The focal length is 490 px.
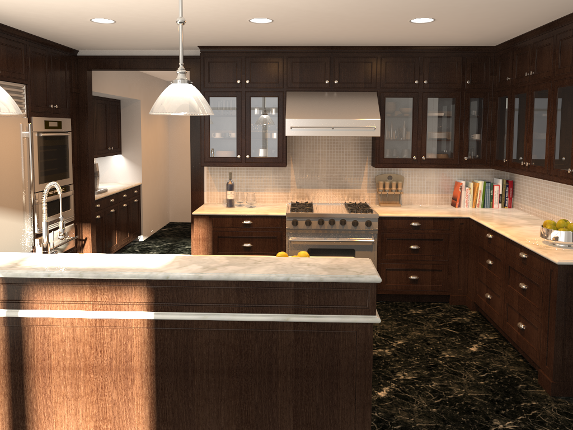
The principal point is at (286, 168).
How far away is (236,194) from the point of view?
208 inches

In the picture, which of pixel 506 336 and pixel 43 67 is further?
pixel 43 67

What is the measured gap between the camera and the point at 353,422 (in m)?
2.26

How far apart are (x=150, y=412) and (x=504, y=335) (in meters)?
3.11

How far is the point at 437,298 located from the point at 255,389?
322 centimetres

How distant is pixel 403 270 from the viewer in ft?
16.2

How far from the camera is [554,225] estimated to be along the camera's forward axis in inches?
142

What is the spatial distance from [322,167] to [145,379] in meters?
3.51

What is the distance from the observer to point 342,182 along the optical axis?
216 inches

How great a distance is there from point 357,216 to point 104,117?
401cm

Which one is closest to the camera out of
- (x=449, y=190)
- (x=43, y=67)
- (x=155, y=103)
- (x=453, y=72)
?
(x=155, y=103)

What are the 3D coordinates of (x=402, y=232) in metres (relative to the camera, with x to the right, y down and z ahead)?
(1.15, 0.64, 4.91)

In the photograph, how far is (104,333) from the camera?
89.4 inches

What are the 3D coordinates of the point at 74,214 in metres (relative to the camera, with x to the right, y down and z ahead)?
(-2.31, 0.50, 5.37)

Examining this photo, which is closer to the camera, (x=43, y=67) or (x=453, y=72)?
(x=43, y=67)

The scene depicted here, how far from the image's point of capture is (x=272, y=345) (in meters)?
2.25

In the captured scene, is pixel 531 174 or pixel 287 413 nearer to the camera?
pixel 287 413

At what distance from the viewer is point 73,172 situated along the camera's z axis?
17.7 feet

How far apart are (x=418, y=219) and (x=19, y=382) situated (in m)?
3.66

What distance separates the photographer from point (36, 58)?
465 cm

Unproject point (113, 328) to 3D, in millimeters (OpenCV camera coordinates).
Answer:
(-792, 731, 2258)

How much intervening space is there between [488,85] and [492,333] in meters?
2.43

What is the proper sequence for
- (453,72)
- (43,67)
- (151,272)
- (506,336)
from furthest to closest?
1. (453,72)
2. (43,67)
3. (506,336)
4. (151,272)
